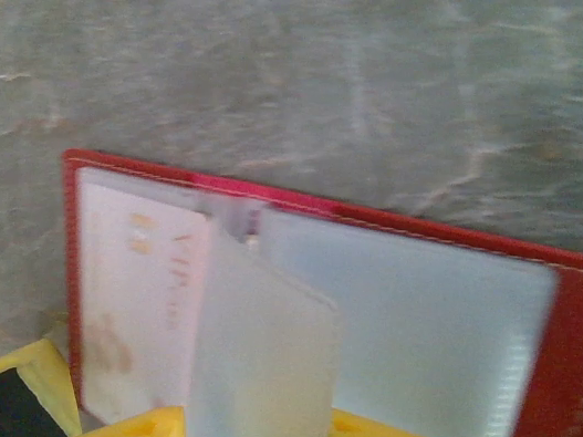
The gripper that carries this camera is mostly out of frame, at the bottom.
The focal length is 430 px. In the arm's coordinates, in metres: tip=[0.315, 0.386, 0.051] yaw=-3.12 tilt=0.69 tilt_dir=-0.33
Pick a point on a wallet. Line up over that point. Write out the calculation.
Wallet: pixel (553, 376)
Going straight down, the gripper lands at: (258, 412)
Gap right in the picture ≈ 0.052 m
Gap up in the picture ≈ 0.016 m
Picture right, in the arm's axes = (cos(yaw), sin(yaw)) = (cos(-3.12), sin(-3.12)) = (-1.000, -0.022)
Picture up, in the arm's axes = (-sin(yaw), cos(yaw)) = (0.022, -1.000)
Move = gap right × picture right + gap up × picture up = 0.052 × (-1.000, -0.022) + 0.016 × (0.022, -1.000) = (-0.052, -0.017) m
Goal = tip + move = (0.315, 0.386) + (-0.052, -0.017) = (0.263, 0.369) m
Length of the move = √((-0.052)² + (-0.017)²) = 0.055 m
Already lined up (within 0.02 m)? 0.055 ≥ 0.02, so no
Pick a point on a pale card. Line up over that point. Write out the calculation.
Pale card: pixel (264, 365)
Going straight down, the gripper lands at: (258, 412)
Gap right in the picture ≈ 0.000 m
Gap up in the picture ≈ 0.011 m
Picture right, in the arm's axes = (cos(yaw), sin(yaw)) = (cos(-3.12), sin(-3.12)) = (-1.000, -0.022)
Picture up, in the arm's axes = (-sin(yaw), cos(yaw)) = (0.022, -1.000)
Move = gap right × picture right + gap up × picture up = 0.000 × (-1.000, -0.022) + 0.011 × (0.022, -1.000) = (0.000, -0.011) m
Goal = tip + move = (0.315, 0.386) + (0.000, -0.011) = (0.315, 0.375) m
Length of the move = √(0.000² + (-0.011)²) = 0.011 m
Already lined up (within 0.02 m)? 0.011 < 0.02, so yes
